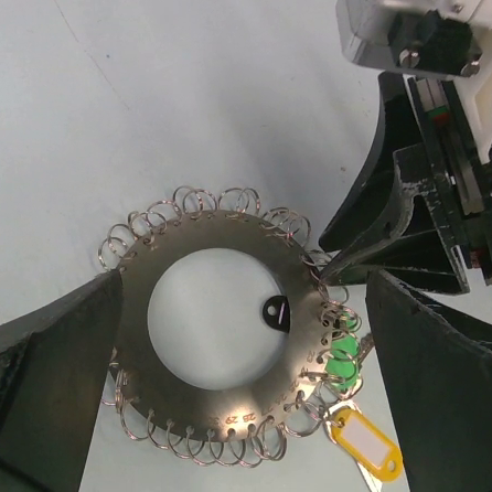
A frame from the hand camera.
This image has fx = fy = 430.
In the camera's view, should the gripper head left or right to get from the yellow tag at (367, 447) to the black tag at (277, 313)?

left

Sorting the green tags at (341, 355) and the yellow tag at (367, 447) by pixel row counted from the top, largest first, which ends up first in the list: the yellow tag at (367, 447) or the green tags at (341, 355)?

the yellow tag

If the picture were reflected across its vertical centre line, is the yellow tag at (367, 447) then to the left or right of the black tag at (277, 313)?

left

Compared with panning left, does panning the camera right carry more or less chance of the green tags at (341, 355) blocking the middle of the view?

more

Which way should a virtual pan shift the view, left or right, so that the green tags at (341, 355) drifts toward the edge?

left

